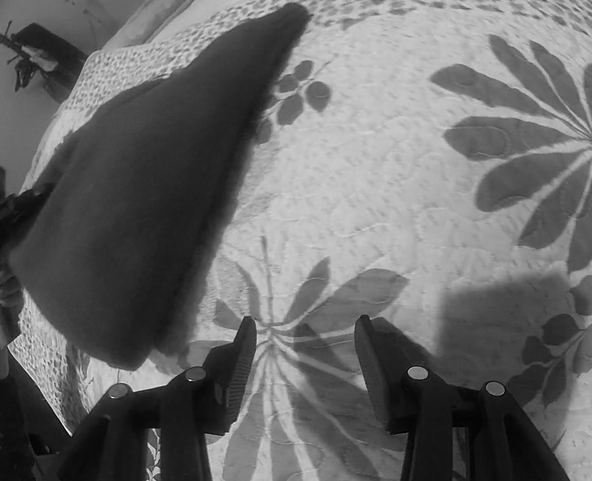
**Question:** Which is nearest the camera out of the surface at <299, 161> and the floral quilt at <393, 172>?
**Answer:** The nearer one is the floral quilt at <393, 172>.

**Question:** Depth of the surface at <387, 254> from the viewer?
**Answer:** Roughly 121 mm from the viewpoint.

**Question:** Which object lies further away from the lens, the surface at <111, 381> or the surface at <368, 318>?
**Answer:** It's the surface at <111, 381>.

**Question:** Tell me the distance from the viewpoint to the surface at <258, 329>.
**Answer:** The depth is 142 mm.

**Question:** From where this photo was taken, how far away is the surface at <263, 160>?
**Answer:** Around 172 mm.

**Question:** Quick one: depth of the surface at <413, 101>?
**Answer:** Depth: 125 mm.

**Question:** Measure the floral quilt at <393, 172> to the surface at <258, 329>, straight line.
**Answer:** I get 109 mm.

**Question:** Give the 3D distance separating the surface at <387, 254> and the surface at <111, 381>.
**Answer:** Looks like 273 mm.

